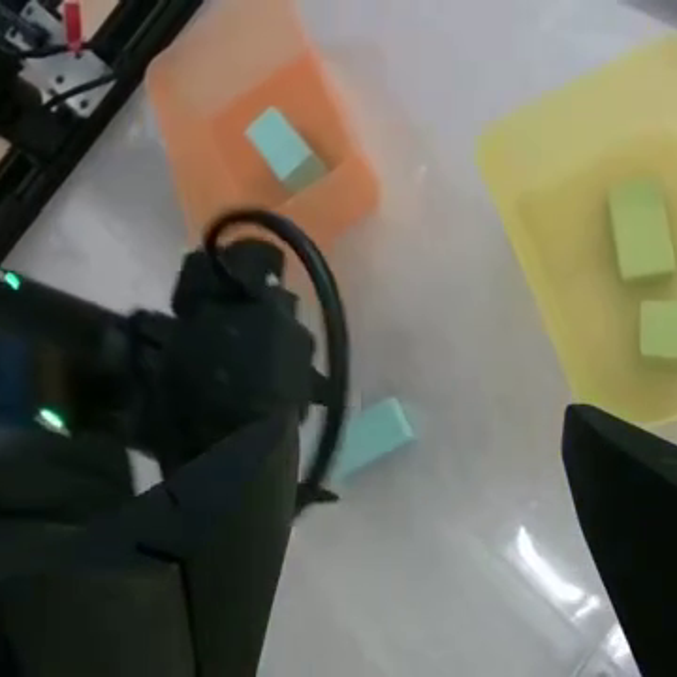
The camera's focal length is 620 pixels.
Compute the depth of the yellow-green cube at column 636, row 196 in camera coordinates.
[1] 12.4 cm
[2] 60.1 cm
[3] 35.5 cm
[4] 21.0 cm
[3] 35.5 cm

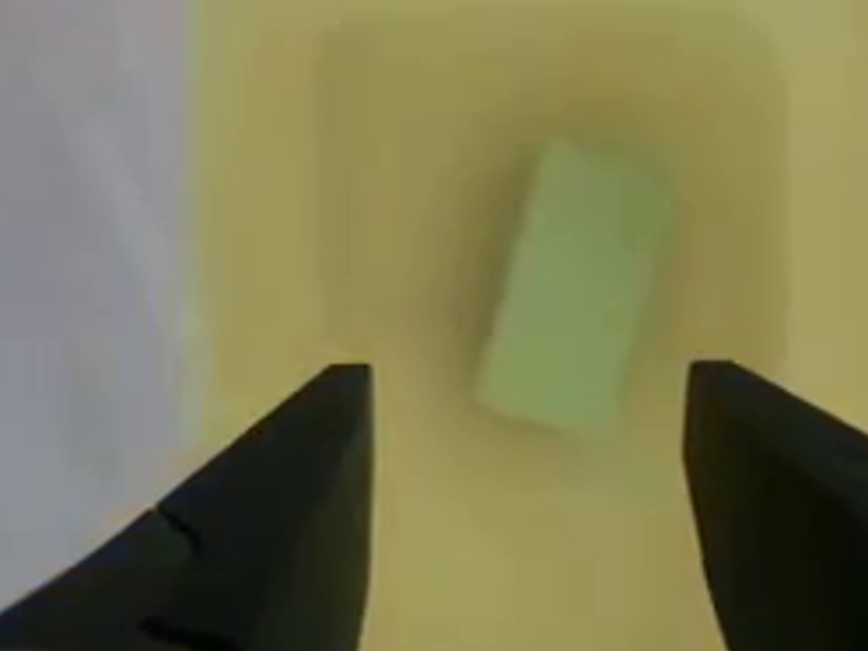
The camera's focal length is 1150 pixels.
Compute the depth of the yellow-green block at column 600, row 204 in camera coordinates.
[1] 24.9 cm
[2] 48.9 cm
[1] 24.9 cm

